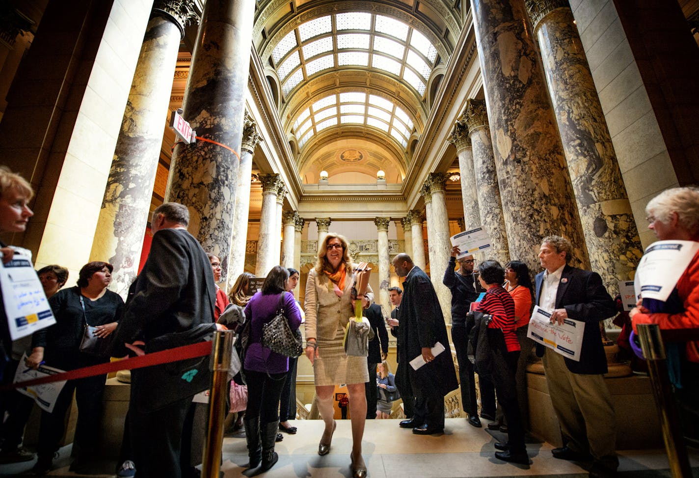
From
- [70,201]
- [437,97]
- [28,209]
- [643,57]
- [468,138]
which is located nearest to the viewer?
[28,209]

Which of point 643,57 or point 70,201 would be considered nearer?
point 70,201

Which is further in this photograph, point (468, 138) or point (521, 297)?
point (468, 138)

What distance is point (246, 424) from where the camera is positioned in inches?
92.1

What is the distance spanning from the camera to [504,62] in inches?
156

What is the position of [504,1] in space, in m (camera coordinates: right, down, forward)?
(2.26, -3.47, 4.32)

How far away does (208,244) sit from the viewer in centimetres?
347

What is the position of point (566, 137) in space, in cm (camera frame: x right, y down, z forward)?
(334, -157, 456)

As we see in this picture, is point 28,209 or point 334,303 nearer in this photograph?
point 28,209

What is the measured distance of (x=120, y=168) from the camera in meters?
3.89

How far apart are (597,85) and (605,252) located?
235cm

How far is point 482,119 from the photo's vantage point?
8.52 metres

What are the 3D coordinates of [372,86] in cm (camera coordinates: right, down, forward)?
(137, -897, 1736)

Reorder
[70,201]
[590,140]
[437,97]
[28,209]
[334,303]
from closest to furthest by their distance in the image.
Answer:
[28,209]
[334,303]
[70,201]
[590,140]
[437,97]

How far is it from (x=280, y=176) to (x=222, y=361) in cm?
1335

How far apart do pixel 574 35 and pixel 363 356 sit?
6.22 metres

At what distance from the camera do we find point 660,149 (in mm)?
3348

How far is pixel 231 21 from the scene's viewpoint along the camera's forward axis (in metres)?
4.41

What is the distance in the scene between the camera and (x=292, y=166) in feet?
51.6

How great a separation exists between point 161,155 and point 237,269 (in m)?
6.84

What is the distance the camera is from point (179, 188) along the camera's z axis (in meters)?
3.51

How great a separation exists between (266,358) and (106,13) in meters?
4.33

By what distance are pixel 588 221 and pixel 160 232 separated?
517 centimetres
